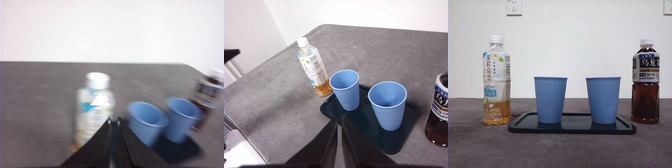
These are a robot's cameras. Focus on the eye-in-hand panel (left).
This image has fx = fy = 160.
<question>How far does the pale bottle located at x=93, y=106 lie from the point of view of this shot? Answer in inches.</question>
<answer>About 10.3 inches</answer>
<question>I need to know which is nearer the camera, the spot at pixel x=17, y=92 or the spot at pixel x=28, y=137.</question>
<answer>The spot at pixel x=28, y=137</answer>
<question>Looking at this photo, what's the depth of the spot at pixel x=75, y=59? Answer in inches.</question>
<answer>About 31.0 inches</answer>
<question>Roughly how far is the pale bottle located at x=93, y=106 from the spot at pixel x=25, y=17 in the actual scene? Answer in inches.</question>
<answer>About 21.5 inches</answer>
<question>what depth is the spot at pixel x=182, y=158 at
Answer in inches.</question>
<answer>About 16.6 inches</answer>
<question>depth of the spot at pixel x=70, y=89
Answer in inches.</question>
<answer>About 23.0 inches</answer>
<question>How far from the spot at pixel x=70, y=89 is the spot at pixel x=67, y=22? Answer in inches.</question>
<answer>About 11.7 inches</answer>
